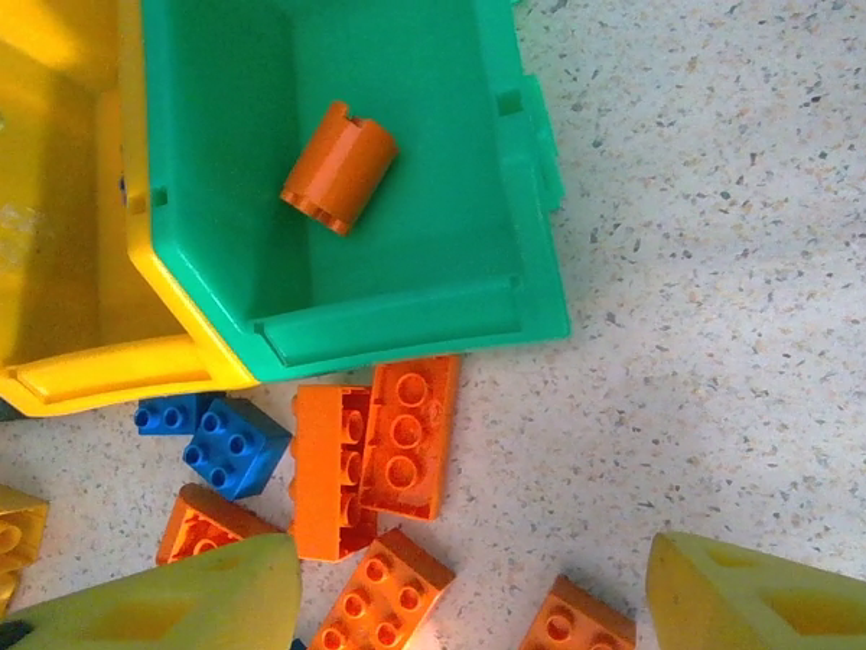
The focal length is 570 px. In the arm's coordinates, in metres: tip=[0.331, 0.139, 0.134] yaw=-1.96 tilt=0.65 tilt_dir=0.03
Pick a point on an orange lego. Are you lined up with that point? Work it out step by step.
Orange lego: pixel (399, 581)
Going straight down, the gripper lands at: (569, 485)
Offset right in the image ≈ -0.061 m
Offset up in the image ≈ -0.034 m
Image right, in the arm's axes = (cos(yaw), sin(yaw)) = (cos(-1.96), sin(-1.96)) = (-0.379, -0.925)
Image up, in the arm's axes = (-sin(yaw), cos(yaw)) = (0.925, -0.379)
Move = offset right × image right + offset up × image up = -0.061 × (-0.379, -0.925) + (-0.034) × (0.925, -0.379) = (-0.008, 0.069) m
Goal = tip + move = (0.331, 0.139) + (-0.008, 0.069) = (0.323, 0.208) m
Distance to move = √((-0.008)² + 0.069²) = 0.069 m
Lined up (within 0.02 m)? 0.069 ≥ 0.02, so no
